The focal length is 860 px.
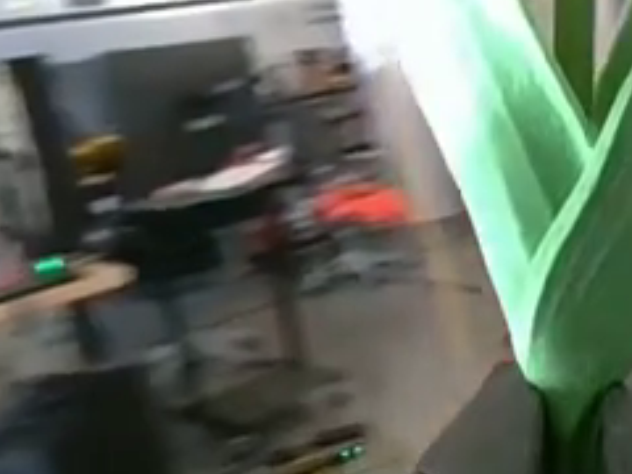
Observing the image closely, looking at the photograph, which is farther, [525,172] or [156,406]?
[156,406]

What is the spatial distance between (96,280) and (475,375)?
1557 millimetres

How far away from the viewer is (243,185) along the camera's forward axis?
124.91 inches

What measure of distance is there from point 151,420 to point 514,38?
274.8cm

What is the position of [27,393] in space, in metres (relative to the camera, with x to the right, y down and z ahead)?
(-0.803, 0.449, 2.599)

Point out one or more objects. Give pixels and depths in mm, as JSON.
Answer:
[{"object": "green leaves", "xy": [599, 164], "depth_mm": 91}]

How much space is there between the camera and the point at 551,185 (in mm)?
94

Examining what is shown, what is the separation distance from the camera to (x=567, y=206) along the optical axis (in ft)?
0.31

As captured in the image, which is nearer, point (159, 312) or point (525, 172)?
point (525, 172)

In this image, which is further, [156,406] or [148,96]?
[148,96]

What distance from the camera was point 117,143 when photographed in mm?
3142

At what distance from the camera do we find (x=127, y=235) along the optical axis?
3227 millimetres

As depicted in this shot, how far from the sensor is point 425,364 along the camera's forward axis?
12.136ft

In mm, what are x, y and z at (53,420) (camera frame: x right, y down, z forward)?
(-662, 475, 2347)

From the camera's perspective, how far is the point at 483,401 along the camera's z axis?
3.53 inches

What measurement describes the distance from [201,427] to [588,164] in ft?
11.40

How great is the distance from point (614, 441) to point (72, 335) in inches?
118.89

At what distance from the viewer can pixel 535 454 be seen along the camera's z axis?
0.08 m
